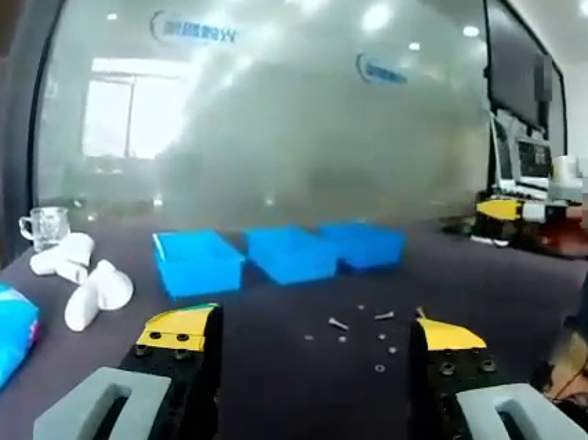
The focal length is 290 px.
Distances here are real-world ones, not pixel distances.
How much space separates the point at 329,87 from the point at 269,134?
0.244 metres

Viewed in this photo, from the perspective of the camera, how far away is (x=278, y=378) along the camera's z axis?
0.241 m

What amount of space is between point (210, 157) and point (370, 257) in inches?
18.05

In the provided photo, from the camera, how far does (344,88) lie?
840 millimetres

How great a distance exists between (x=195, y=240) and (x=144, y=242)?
0.173m

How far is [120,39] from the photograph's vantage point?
20.78 inches

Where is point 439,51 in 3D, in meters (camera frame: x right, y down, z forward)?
(0.629, -0.725, 1.004)

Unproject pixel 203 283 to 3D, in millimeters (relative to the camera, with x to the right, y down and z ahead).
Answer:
(-127, 90, 390)

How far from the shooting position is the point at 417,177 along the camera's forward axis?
3.501 feet

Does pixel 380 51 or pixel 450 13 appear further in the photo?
pixel 450 13

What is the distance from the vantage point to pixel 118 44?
52.9 centimetres

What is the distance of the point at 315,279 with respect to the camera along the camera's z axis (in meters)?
0.480

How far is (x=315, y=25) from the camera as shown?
74.5 cm

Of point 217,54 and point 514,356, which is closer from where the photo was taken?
point 514,356

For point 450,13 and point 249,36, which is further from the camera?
point 450,13

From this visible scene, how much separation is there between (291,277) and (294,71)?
1.948 feet

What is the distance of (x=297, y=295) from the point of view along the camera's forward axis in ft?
1.377
